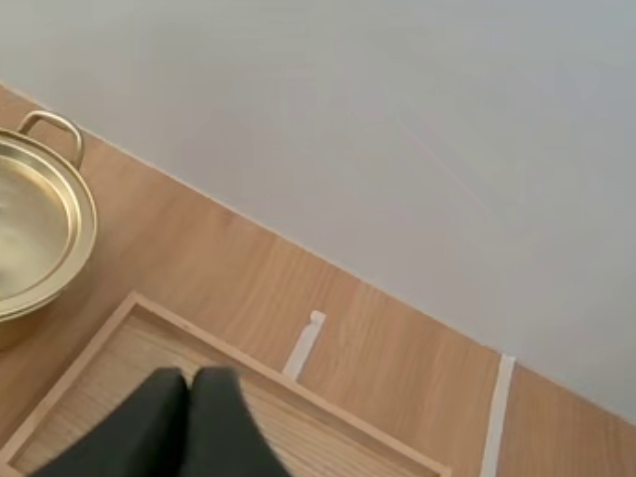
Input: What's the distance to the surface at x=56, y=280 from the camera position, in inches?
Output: 17.5 inches
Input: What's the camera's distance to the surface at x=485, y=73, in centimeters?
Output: 49.4 centimeters
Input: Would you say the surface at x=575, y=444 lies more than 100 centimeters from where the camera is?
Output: no
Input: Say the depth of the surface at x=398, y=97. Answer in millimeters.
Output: 526 millimeters
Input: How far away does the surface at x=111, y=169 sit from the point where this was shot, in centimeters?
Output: 62.8 centimeters
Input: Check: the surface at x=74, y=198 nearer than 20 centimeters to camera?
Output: no
